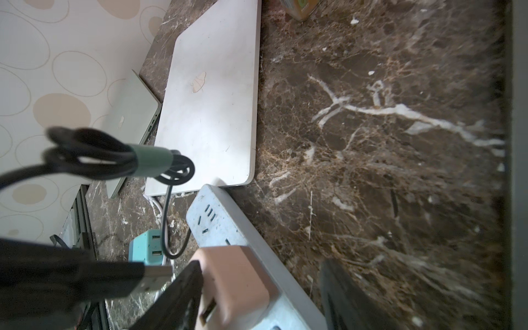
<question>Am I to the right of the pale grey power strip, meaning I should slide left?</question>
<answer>yes</answer>
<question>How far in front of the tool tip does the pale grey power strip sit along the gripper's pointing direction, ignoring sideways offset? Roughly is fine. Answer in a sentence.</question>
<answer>The approach depth from the fingertips to the pale grey power strip is about 6cm.</answer>
